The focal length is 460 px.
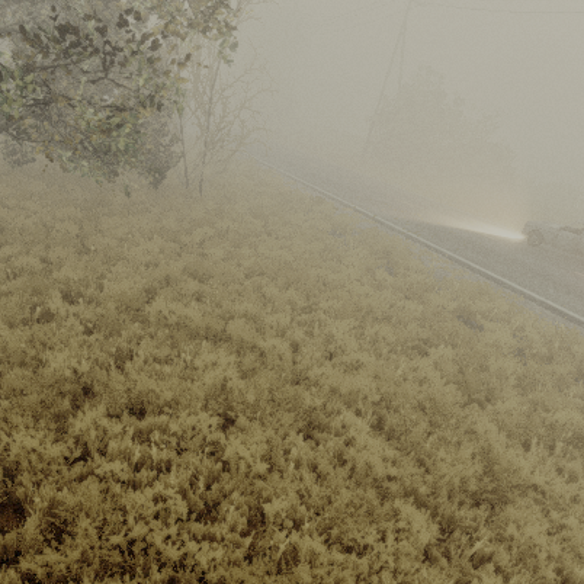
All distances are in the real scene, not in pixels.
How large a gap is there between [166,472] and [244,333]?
2998 millimetres

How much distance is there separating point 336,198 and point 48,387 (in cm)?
1878

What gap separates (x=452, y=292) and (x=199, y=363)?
8.07 metres

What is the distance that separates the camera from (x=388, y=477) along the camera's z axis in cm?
585

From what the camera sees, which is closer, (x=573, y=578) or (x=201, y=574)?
(x=201, y=574)

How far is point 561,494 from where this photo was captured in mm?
5925

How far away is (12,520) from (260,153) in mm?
32490

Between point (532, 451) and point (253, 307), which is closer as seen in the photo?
point (532, 451)

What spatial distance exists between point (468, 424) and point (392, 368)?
1.41 metres

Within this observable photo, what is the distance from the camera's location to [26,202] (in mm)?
12267

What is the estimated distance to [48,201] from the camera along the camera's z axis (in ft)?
44.2

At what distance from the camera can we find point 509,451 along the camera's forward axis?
5927mm

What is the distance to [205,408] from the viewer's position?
19.6ft

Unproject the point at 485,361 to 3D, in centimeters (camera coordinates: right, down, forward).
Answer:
(336, 126, 863)

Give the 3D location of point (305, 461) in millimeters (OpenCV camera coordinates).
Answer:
(139, 1983, 5318)

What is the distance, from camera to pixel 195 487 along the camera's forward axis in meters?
4.97

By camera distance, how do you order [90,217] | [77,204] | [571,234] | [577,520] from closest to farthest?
1. [577,520]
2. [90,217]
3. [77,204]
4. [571,234]

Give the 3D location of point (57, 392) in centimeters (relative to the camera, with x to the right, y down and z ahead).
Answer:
(-310, 133, 569)

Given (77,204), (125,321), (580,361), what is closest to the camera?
(125,321)

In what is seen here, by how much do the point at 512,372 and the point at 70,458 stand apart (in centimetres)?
733

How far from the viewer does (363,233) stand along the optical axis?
53.5 feet

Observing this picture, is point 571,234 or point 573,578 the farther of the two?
point 571,234
